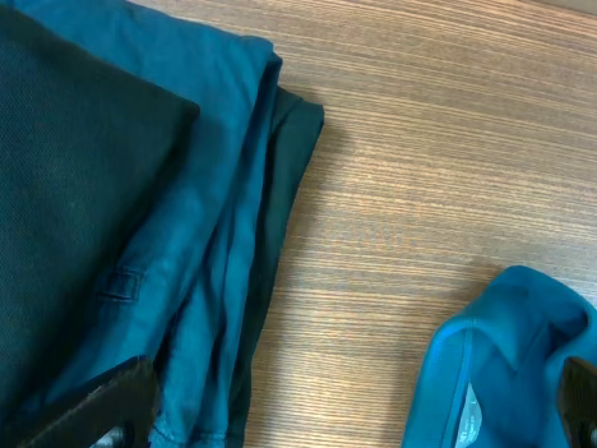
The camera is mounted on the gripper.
offset from gripper axis to the small label at (471, 410): Right: 0.074 meters, down: 0.153 meters
the blue fabric at (503, 346) distance from fingertips: 0.186 meters
end effector approach distance the small label at (471, 410): 0.121 meters
